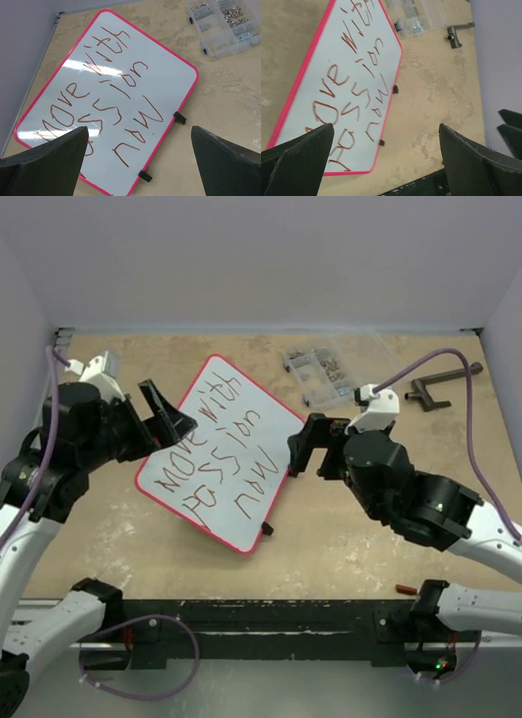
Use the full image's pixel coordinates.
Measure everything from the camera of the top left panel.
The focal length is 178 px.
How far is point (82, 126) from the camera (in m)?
0.38
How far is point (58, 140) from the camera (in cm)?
10.2
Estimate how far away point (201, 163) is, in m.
0.12
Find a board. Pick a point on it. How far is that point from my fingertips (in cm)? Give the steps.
Where the fingertips would meet: at (138, 131), depth ≈ 14.8 cm
Board: at (168, 81), depth ≈ 41.1 cm
Ahead = object depth - fingertip depth = 41.1 - 14.8 = 26.3 cm
Right of the fingertips ≈ 6.5 cm
Down from the fingertips ≈ -6.9 cm
Straight-line distance = √(ahead² + right² + down²) = √(26.3² + 6.5² + (-6.9)²) = 28.0 cm
